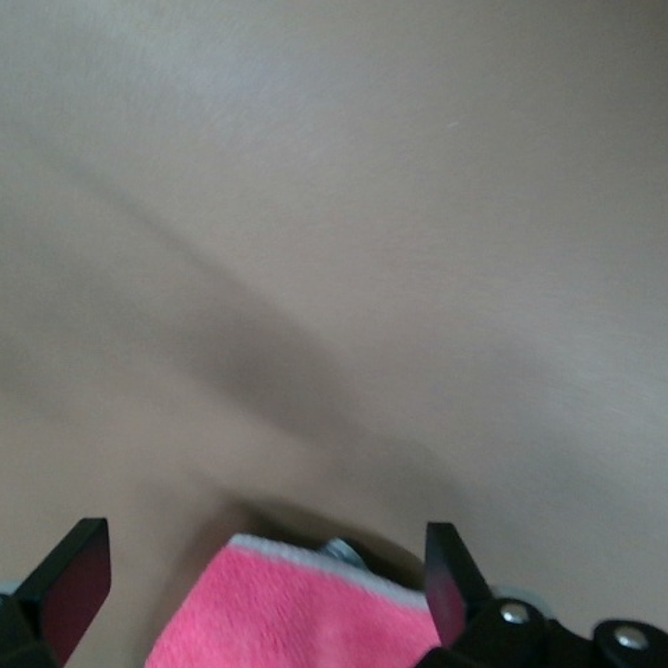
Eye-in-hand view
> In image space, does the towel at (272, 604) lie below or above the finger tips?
below
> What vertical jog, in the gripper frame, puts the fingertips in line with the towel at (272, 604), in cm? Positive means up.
-4.3
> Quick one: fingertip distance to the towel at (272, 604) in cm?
5.2
